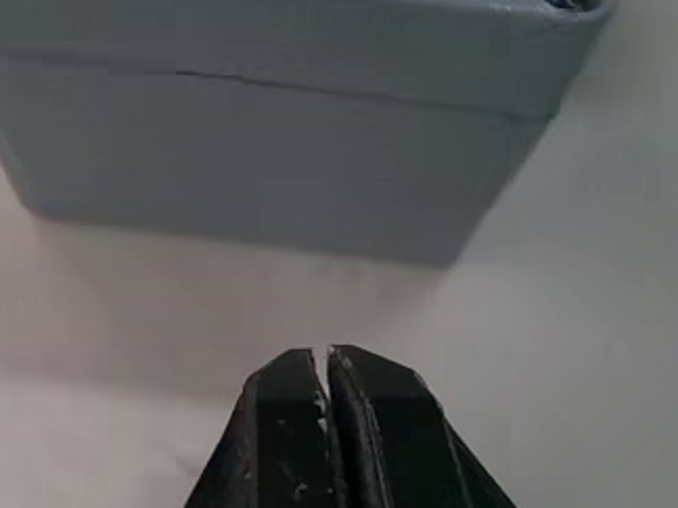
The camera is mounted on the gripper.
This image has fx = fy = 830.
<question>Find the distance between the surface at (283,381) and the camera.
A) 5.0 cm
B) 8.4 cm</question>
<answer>B</answer>
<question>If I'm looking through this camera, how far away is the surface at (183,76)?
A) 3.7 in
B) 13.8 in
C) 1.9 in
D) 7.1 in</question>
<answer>A</answer>
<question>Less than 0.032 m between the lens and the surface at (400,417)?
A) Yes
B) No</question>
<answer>B</answer>
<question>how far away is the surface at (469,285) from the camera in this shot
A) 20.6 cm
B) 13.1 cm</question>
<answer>B</answer>
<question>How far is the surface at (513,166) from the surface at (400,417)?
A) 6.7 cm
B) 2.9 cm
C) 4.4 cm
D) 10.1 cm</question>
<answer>C</answer>
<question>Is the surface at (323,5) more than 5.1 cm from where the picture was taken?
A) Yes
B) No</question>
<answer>A</answer>
